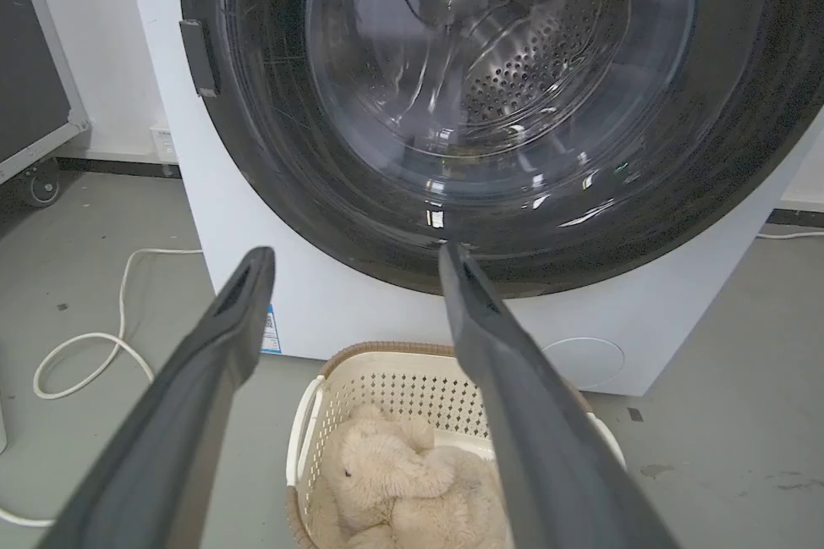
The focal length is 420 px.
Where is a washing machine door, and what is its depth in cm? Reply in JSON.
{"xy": [270, 152], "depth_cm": 38.8}
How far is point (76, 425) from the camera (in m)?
0.58
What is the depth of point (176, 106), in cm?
40.7
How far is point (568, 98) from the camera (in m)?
0.38
